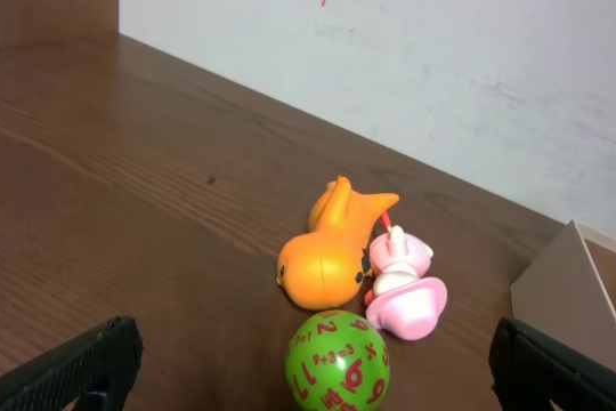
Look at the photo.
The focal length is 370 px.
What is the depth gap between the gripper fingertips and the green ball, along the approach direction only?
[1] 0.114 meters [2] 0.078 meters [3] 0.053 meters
[2] 0.078 meters
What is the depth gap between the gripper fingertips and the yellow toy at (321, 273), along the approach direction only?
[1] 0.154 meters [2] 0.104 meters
[1] 0.154 meters
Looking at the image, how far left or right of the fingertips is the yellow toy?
right: 0.008 meters
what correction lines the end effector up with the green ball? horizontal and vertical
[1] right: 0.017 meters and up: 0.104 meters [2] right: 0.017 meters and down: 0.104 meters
[2] right: 0.017 meters and down: 0.104 meters
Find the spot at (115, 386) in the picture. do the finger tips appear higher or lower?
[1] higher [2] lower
[1] higher
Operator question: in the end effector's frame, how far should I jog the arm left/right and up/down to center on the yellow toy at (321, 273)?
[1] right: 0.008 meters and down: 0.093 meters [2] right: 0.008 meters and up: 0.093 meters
[1] right: 0.008 meters and down: 0.093 meters
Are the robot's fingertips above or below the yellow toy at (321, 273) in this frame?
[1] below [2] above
[1] below
